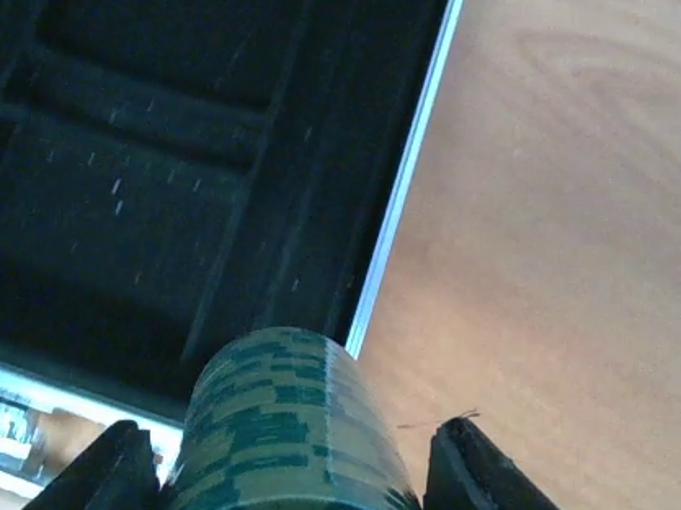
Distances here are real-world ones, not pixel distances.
* **range the spot at pixel (111, 285) to the spot at pixel (40, 102):** 3 inches
* **the spot at pixel (56, 79) depth (from camera):** 9 inches
* **the spot at pixel (208, 272) to the spot at pixel (280, 164) straight line:** 2 inches
* **depth at the spot at pixel (208, 272):** 9 inches
* **estimated depth of the spot at pixel (280, 164):** 9 inches
* **depth at the spot at pixel (549, 134):** 10 inches
* **the spot at pixel (40, 102) depth:** 9 inches
* **depth at the spot at pixel (57, 157):** 9 inches
